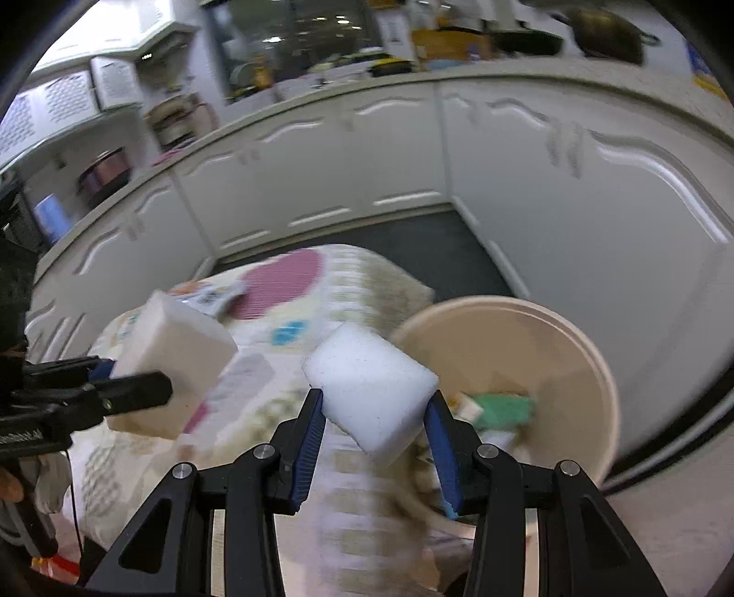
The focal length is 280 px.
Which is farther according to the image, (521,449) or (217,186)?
(217,186)

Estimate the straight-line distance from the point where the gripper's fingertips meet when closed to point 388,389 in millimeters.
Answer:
26

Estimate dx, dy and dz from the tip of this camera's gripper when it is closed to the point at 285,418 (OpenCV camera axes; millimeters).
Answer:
(-63, 31, 64)

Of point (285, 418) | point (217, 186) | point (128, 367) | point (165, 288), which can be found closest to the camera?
point (128, 367)

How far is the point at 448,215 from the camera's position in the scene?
4.341ft

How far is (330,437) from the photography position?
0.176m

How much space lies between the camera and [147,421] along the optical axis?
0.131 m

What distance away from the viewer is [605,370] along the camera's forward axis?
0.214 m

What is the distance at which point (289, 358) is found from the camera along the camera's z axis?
0.763ft

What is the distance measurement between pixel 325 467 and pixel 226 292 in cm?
22.6

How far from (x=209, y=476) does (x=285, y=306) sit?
22.9 centimetres

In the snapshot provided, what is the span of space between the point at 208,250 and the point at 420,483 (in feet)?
5.269

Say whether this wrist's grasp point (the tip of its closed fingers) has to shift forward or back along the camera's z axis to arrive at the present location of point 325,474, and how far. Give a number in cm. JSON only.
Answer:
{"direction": "forward", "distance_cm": 2.9}

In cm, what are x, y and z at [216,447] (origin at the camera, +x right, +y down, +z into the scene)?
(-12.1, 9.6, 18.7)

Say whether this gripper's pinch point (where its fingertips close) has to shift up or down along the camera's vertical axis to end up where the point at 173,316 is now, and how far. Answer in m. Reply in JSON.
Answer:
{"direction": "up", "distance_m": 0.041}

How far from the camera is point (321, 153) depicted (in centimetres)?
113.0

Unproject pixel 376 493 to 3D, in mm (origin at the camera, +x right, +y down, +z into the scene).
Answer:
(5, 102, 152)

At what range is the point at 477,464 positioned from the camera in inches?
2.80

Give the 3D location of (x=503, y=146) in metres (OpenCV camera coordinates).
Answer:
(0.367, -0.490, 0.595)

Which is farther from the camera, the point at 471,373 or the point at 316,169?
the point at 316,169

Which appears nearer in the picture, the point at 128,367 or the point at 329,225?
the point at 128,367

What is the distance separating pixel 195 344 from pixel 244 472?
0.091 m

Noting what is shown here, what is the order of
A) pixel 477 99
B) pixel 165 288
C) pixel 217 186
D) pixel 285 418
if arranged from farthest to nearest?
pixel 217 186
pixel 165 288
pixel 477 99
pixel 285 418

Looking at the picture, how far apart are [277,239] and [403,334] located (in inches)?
53.46

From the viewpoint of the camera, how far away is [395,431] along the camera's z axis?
0.326 feet

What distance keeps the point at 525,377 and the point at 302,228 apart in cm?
134.8

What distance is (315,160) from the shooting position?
115.0 cm
